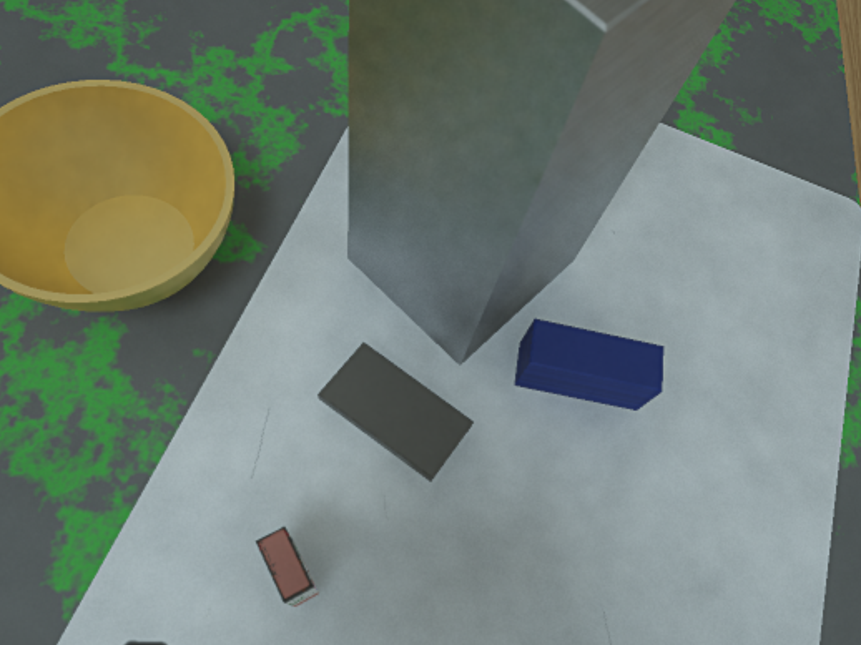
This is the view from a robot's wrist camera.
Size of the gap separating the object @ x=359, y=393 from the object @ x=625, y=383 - 2.8cm
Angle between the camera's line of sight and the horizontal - 63 deg
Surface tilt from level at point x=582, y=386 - 90 deg
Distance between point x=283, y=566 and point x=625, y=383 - 15.4cm
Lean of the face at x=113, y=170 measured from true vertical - 33 deg
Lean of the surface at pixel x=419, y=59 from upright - 0 deg
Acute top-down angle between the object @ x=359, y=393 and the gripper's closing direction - 34 deg
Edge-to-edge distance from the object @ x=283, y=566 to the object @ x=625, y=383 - 11.5cm
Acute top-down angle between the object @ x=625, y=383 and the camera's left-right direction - 10 deg
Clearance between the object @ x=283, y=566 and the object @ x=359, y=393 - 5.2cm
